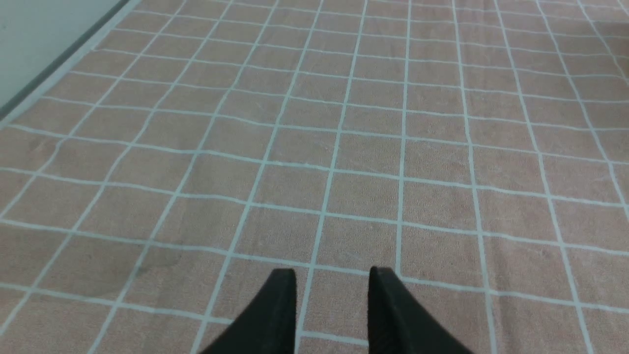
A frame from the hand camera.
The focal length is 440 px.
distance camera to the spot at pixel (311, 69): 40.4 cm.
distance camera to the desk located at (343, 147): 32.9 cm.
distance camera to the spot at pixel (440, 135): 34.2 cm.
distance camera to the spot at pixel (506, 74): 40.6 cm.
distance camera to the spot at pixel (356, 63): 41.3 cm.
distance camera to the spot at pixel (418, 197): 29.5 cm.
